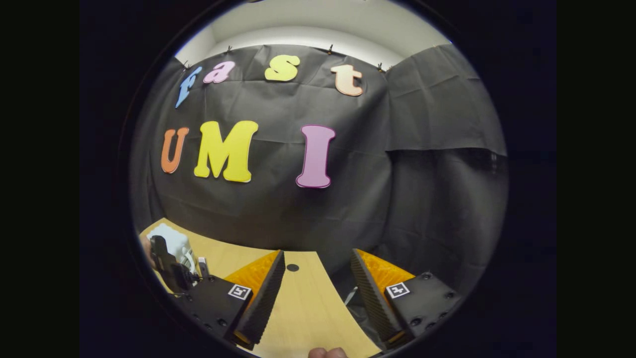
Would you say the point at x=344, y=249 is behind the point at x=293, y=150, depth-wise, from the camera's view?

Yes.

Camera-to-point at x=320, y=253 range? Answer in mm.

The point at x=320, y=253 sits about 816 millimeters away.

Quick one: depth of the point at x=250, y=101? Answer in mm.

The point at x=250, y=101 sits about 604 millimeters away.

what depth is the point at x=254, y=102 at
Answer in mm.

That's 609 millimeters.

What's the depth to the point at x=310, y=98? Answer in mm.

It's about 666 millimeters away.

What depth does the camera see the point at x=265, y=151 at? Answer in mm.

Around 668 millimeters.

